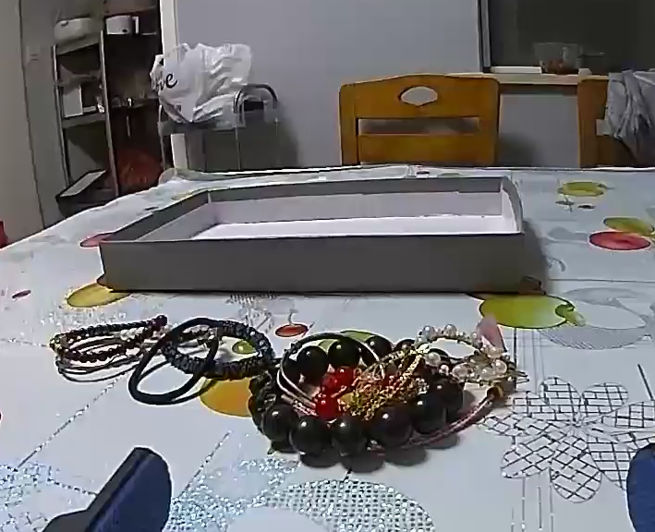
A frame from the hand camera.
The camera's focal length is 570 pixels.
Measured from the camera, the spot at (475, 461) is 18.3 centimeters away.
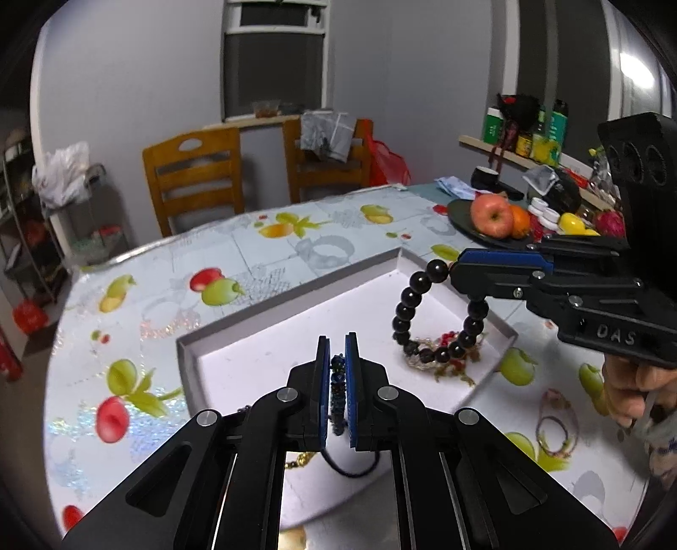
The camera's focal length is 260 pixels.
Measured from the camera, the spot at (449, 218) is 51.3 centimeters away.
